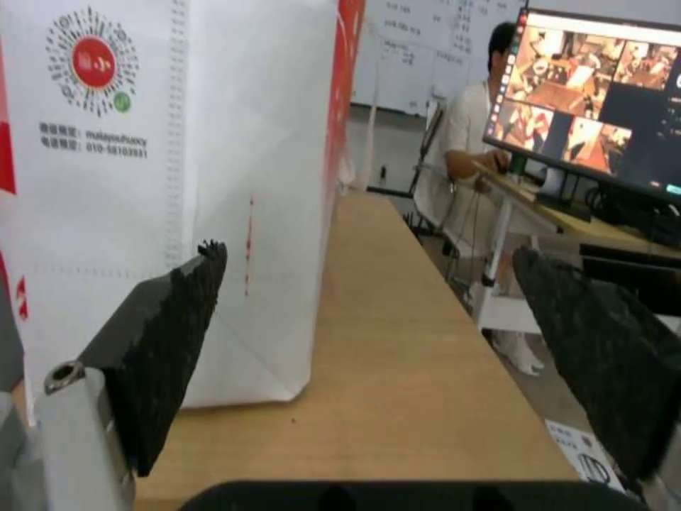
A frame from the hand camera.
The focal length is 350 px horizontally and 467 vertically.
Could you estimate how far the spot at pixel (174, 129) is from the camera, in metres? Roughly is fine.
0.23 metres.

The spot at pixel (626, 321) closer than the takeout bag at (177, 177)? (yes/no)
Yes.

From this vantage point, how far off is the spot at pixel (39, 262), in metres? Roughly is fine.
0.23 metres.

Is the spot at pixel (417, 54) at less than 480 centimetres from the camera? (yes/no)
Yes.

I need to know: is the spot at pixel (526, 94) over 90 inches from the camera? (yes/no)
No.

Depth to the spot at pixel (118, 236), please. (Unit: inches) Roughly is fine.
9 inches.

